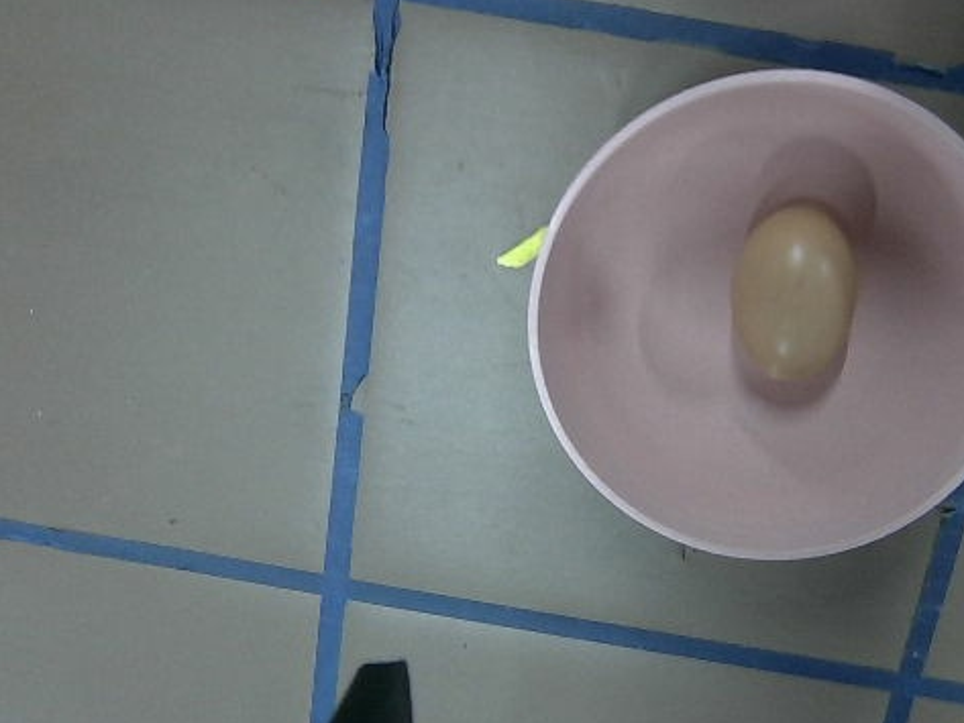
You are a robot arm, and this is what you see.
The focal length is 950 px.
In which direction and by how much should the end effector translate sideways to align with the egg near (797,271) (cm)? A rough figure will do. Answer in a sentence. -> Measured sideways from the fingers, the position of the egg near (797,271) is 5 cm to the right.
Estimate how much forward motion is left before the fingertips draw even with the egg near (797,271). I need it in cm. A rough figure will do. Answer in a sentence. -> Along the gripper's pointing direction, the egg near (797,271) lies ahead of the fingertips by 16 cm.
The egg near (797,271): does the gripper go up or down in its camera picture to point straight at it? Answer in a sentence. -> The gripper, to aim squarely at the egg near (797,271), must move in the image up.
